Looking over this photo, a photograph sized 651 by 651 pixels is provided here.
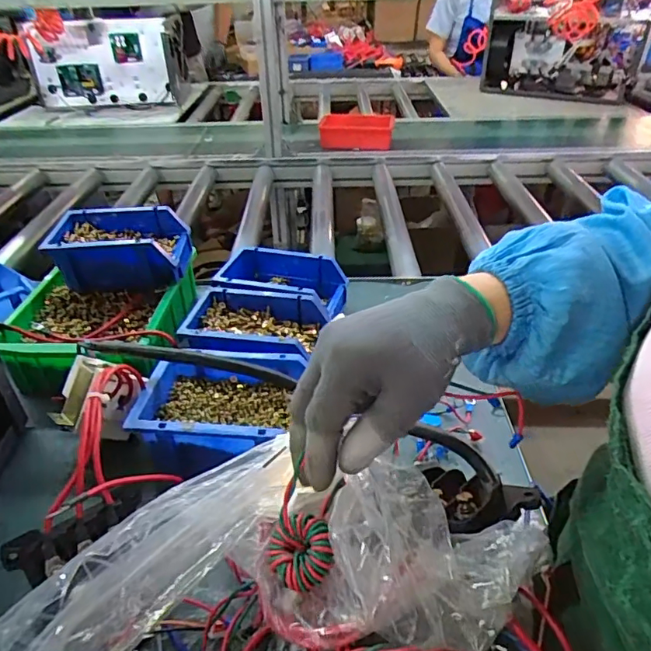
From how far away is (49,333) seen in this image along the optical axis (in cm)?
60.1

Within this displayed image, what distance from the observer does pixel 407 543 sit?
0.318 m

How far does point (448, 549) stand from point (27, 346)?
47.2 centimetres

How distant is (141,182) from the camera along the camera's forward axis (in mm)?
1267

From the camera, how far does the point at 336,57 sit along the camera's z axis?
2059 millimetres

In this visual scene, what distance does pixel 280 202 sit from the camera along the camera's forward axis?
1.344m

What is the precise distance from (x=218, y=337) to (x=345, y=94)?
68.52 inches

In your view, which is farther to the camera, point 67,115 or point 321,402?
point 67,115

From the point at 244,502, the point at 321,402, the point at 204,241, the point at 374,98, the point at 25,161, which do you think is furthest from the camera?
the point at 204,241

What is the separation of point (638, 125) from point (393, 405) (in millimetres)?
1749

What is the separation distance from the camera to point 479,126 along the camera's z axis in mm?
1555

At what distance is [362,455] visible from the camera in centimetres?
29.2

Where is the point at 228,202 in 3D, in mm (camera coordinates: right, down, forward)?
(-458, -578, 2405)

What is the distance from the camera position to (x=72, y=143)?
1.310 metres

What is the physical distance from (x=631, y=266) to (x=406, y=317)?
0.149 metres

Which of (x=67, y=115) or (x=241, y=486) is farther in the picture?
(x=67, y=115)

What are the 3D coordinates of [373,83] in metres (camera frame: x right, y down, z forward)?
(0.185, -0.937, 1.984)

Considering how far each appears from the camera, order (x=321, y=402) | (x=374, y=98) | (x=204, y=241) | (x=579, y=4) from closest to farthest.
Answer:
(x=321, y=402)
(x=579, y=4)
(x=374, y=98)
(x=204, y=241)

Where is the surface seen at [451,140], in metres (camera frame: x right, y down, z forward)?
(0.351, -0.515, 1.423)

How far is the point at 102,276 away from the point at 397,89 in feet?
5.419

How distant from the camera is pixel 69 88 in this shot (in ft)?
5.099

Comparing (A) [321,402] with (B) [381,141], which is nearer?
(A) [321,402]

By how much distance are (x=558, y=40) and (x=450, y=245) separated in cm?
75.7
